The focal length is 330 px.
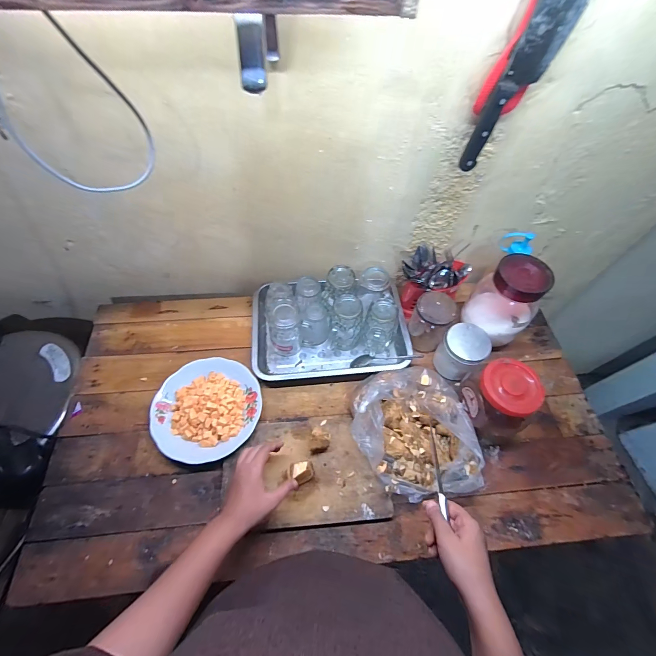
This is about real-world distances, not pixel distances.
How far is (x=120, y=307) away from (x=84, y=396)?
0.23 meters

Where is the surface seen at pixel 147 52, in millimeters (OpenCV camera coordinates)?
(-238, -363, 433)

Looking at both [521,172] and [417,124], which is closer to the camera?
[417,124]

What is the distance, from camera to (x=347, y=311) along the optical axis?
26.78 inches

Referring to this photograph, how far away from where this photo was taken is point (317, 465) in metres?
0.62

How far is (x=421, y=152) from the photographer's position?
56.8 cm

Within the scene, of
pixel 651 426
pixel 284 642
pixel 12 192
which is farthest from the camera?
pixel 651 426

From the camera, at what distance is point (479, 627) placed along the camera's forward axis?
1.161 feet

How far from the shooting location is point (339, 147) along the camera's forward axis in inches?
21.99

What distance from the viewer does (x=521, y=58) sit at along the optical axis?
1.407ft

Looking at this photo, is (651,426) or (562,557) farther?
(651,426)

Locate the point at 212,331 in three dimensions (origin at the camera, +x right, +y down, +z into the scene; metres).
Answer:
(-0.277, 0.007, 0.785)

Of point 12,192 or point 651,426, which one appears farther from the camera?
point 651,426

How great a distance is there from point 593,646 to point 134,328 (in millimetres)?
1706

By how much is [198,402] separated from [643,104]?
92.2cm

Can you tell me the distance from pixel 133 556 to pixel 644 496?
1835 mm

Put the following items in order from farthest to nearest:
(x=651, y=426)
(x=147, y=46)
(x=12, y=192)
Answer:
(x=651, y=426) → (x=12, y=192) → (x=147, y=46)

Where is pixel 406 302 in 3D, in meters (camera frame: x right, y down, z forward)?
(0.185, -0.061, 0.777)

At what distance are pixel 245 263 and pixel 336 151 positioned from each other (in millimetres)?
316

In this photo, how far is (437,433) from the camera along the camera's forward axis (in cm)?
65.6

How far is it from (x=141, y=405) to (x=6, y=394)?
34.9 cm

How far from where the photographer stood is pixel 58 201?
0.60m

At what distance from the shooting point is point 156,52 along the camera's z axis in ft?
1.42
